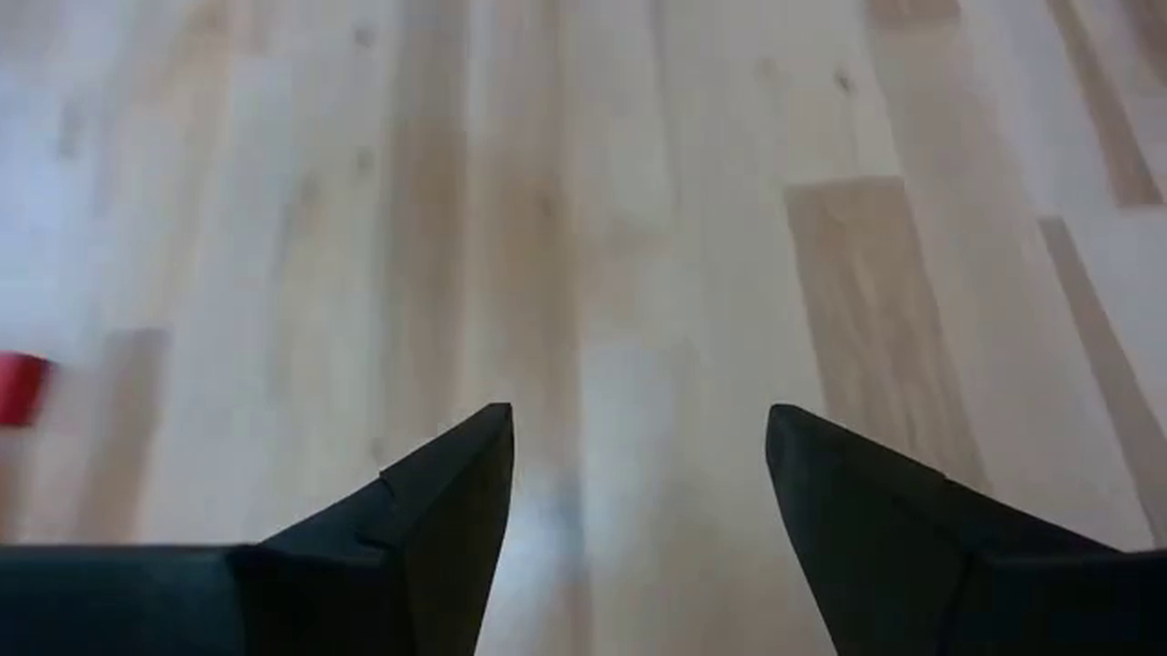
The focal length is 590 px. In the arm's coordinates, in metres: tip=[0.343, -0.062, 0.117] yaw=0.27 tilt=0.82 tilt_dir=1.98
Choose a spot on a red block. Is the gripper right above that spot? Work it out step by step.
Red block: pixel (22, 367)
Spot straight below the gripper: (665, 522)
Gap right in the picture ≈ -0.263 m
Gap up in the picture ≈ 0.066 m
Picture right, in the arm's axes = (cos(yaw), sin(yaw)) = (cos(0.27), sin(0.27)) = (0.964, 0.267)
Picture up, in the arm's axes = (-sin(yaw), cos(yaw)) = (-0.267, 0.964)
Move = gap right * picture right + gap up * picture up = -0.263 * (0.964, 0.267) + 0.066 * (-0.267, 0.964) = (-0.271, -0.007) m
Target = tip + move = (0.343, -0.062) + (-0.271, -0.007) = (0.072, -0.069) m
Distance to move = sqrt((-0.271)^2 + (-0.007)^2) = 0.271 m
Lined up (within 0.02 m)? 0.271 >= 0.02, so no
